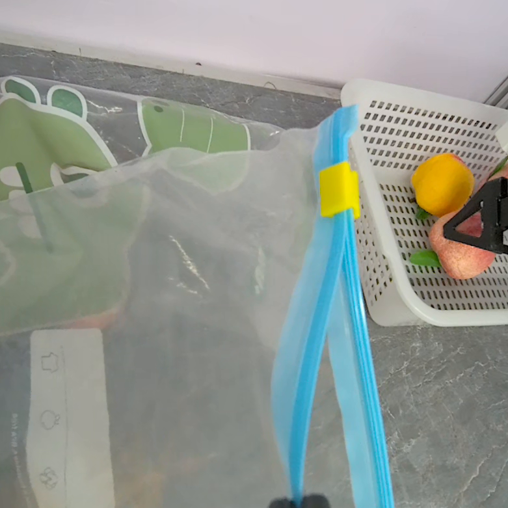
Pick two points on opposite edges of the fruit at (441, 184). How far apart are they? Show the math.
True span ≈ 6.7 cm
Endpoints: (416, 193), (472, 174)
Apparent span = √((472 − 416)² + (193 − 174)²) = 59 px
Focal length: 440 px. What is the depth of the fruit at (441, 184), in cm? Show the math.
Depth = focal length × true span / apparent span = 440 × 6.7 / 59 = 50.0 cm
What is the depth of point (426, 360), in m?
0.475
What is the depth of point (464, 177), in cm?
51.9
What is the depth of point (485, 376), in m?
0.497
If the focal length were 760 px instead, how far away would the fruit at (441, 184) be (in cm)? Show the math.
Depth = focal length × true span / apparent span = 760 × 6.7 / 59 = 86.3 cm
